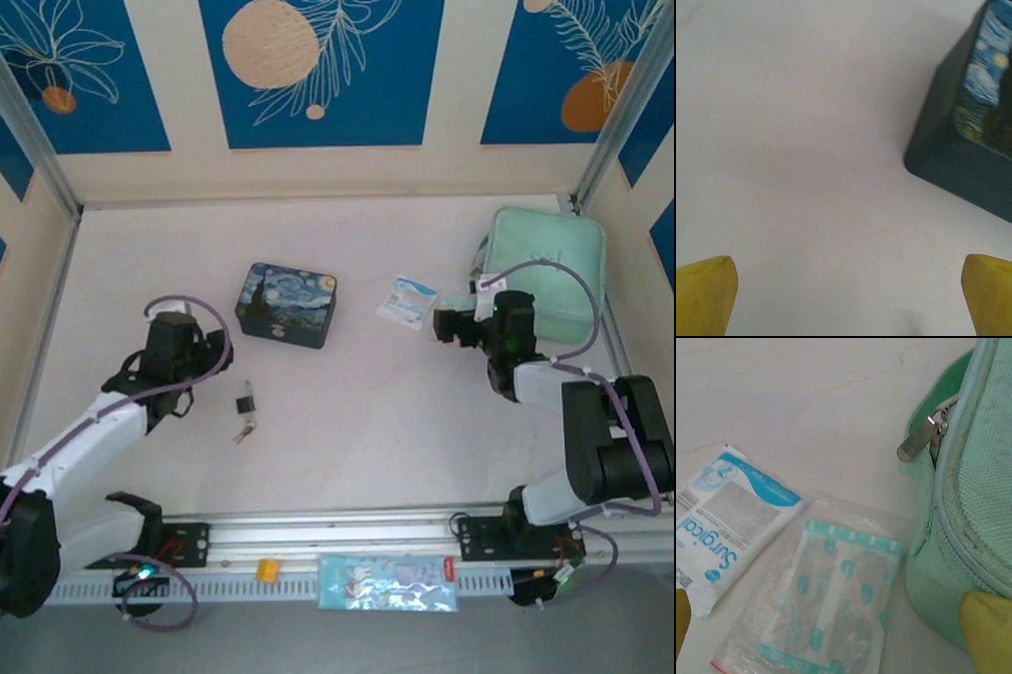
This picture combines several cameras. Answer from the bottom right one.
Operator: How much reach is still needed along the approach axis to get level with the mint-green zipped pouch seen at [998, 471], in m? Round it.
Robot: 0.03 metres.
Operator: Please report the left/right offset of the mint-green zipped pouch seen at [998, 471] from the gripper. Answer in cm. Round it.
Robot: Right: 7 centimetres.
